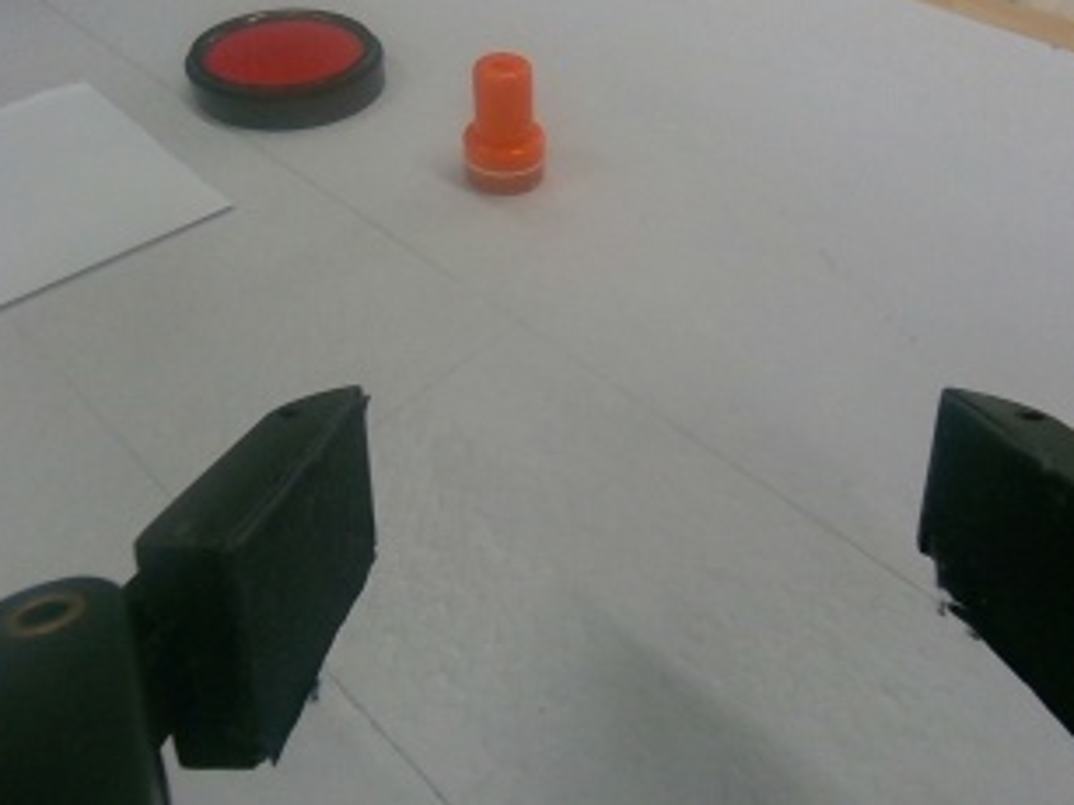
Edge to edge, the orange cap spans 1.8 cm.
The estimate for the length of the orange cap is 4.0 cm.
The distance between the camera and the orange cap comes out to 23.3 cm.
